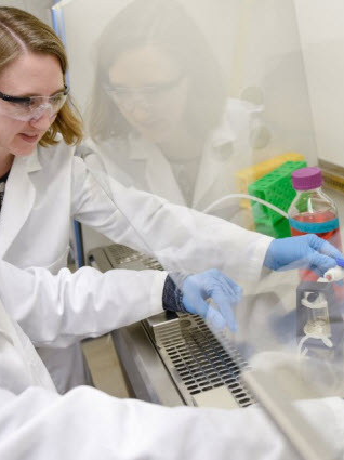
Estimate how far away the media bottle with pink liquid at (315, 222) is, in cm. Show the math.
Edge pixels: (303, 167), (316, 279)
Real size ~ 24.2 cm
Size in the image = sqrt((316 - 303)**2 + (279 - 167)**2) = 113 px
Focal length ~ 540 px
Depth = focal length * real size / size in the image = 540 * 24.2 / 113 = 115.6 cm
